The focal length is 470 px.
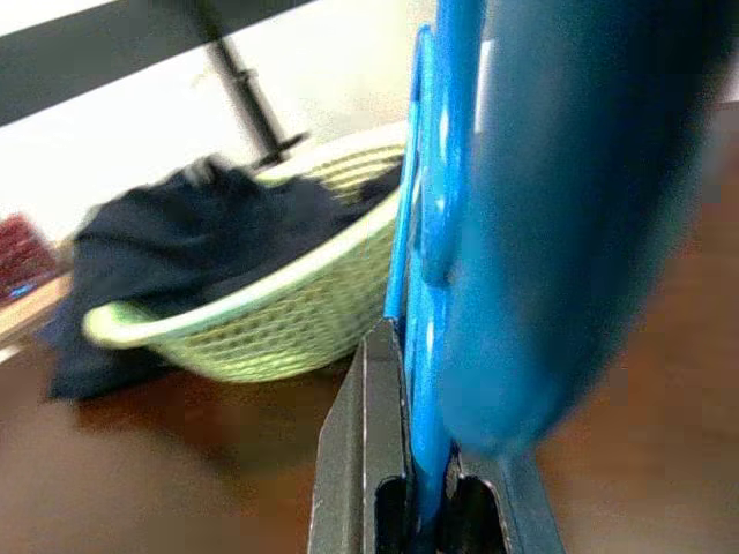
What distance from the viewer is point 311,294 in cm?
26.9

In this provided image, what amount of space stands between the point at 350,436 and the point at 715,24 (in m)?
0.06

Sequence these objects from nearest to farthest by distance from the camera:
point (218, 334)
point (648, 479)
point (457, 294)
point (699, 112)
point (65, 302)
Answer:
point (699, 112)
point (457, 294)
point (648, 479)
point (218, 334)
point (65, 302)

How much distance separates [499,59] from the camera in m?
0.05

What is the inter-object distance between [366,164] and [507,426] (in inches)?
15.08

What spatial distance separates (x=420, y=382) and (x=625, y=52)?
46mm

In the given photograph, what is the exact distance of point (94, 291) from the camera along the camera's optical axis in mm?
354

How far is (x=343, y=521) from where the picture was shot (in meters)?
0.06

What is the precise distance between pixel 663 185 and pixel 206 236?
16.34 inches

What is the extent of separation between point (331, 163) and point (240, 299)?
0.22 metres

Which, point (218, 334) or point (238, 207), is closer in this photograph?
point (218, 334)

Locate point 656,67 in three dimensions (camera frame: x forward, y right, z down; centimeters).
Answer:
(3.7, 2.3, -1.6)

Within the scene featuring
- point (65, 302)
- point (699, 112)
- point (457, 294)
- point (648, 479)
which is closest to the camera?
point (699, 112)

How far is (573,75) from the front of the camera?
0.133 ft

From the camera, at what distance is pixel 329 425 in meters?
0.08

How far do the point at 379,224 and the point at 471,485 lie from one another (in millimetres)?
214

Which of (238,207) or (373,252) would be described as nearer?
(373,252)

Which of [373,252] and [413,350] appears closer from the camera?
[413,350]

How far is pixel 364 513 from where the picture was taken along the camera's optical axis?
0.198 feet

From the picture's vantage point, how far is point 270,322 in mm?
267

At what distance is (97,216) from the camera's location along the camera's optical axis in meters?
0.39

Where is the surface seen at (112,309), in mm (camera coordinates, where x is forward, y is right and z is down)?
(341, -189, 28)

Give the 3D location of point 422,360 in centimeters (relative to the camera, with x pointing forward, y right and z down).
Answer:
(6.5, 0.7, 1.3)
